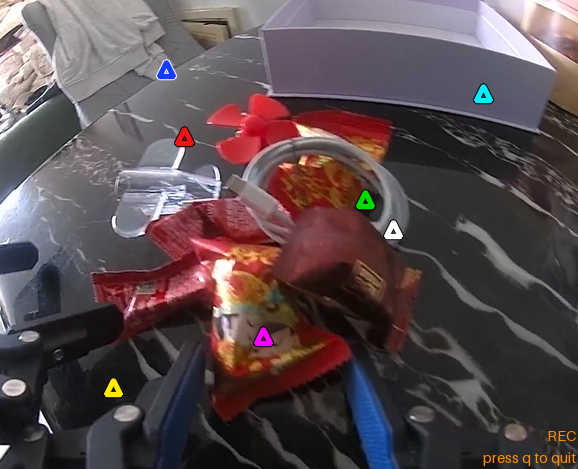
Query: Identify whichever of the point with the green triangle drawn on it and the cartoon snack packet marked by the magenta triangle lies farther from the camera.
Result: the point with the green triangle drawn on it
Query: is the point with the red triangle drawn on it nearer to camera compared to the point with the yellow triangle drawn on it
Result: no
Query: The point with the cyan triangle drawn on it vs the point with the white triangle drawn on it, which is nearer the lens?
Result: the point with the white triangle drawn on it
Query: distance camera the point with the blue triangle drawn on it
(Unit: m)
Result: 0.834 m
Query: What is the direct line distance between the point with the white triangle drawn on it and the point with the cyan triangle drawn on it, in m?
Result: 0.154 m
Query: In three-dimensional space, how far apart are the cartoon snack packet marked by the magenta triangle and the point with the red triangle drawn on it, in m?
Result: 0.182 m
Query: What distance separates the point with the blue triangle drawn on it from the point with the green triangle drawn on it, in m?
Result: 0.902 m
